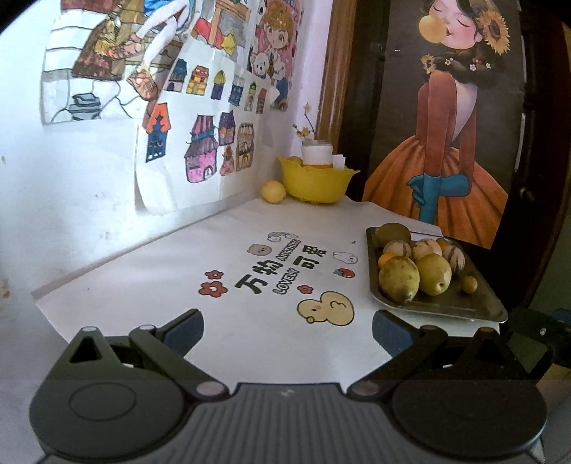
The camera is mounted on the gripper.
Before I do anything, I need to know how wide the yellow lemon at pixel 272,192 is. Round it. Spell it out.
five centimetres
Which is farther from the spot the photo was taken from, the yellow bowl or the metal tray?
the yellow bowl
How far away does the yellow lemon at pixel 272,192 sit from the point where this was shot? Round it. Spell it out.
sixty-one centimetres
